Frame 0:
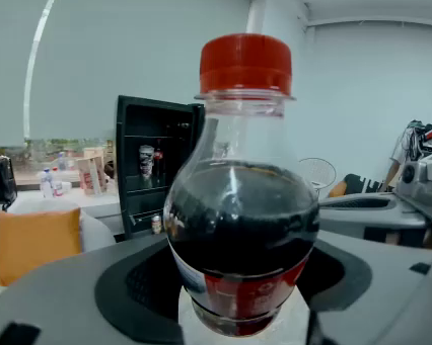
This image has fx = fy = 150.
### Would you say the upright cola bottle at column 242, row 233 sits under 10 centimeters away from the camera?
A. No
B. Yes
B

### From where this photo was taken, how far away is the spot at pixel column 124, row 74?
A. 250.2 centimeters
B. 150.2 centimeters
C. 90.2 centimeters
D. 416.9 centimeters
C

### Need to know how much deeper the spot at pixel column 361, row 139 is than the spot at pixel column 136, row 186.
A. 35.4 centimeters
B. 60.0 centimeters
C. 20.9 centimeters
A

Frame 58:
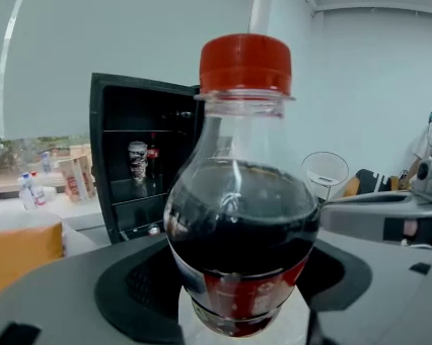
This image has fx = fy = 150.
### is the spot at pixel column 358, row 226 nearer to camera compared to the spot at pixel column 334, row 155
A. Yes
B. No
A

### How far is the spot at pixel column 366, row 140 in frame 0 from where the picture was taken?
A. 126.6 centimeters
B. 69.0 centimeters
A

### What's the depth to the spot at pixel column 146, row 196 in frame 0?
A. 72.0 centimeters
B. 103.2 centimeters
B

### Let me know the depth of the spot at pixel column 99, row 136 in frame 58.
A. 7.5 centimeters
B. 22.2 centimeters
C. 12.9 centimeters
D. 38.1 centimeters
D

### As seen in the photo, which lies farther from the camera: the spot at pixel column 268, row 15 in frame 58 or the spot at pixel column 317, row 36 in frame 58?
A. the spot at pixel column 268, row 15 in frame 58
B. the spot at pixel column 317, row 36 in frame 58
B

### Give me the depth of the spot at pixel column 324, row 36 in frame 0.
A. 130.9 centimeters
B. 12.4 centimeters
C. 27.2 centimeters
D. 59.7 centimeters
A

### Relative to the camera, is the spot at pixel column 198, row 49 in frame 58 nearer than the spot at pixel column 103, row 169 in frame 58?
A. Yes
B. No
B

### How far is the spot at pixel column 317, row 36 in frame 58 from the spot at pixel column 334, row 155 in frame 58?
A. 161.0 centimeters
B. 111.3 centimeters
A

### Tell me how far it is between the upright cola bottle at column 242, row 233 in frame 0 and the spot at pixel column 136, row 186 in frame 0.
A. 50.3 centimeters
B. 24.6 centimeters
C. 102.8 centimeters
C

